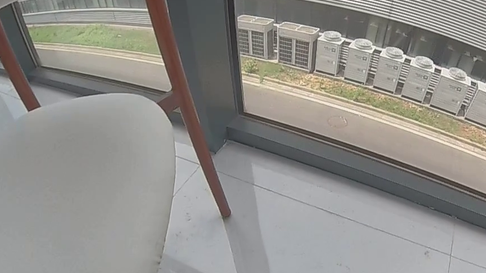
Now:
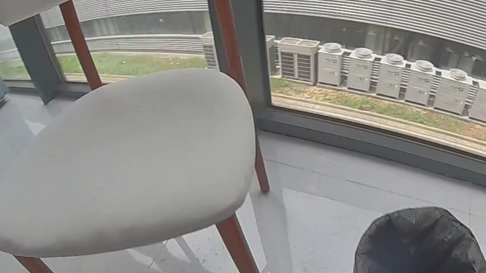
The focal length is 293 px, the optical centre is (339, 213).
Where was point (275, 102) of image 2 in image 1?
[250, 107]
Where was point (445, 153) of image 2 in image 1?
[430, 183]
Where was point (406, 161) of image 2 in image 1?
[387, 188]
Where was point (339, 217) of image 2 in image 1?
[303, 253]
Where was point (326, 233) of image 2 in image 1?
[288, 271]
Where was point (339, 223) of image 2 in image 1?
[303, 261]
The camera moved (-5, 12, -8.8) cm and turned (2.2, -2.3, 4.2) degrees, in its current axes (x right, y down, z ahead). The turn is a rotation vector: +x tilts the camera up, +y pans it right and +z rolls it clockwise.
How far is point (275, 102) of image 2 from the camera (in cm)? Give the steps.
Match in image 1: (250, 107)
Lens distortion: too large to triangulate
Estimated depth ≈ 100.7 cm
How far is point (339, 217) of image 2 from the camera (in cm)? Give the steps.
Match in image 1: (303, 253)
Lens distortion: small
Without the rotation = (303, 253) rotated by (-2.2, 2.3, -4.2) degrees = (318, 266)
Parallax in y = 266 - 217 = 49 px
Pixels from centre = 266 - 213 = 53 px
Depth = (focal length × move down - pixels from centre × move ahead) / parallax = (293 × 12 - 53 × (-8.8)) / 49 = (3516 - (-466.4)) / 49 = 3982.4 / 49 = 81.3 cm
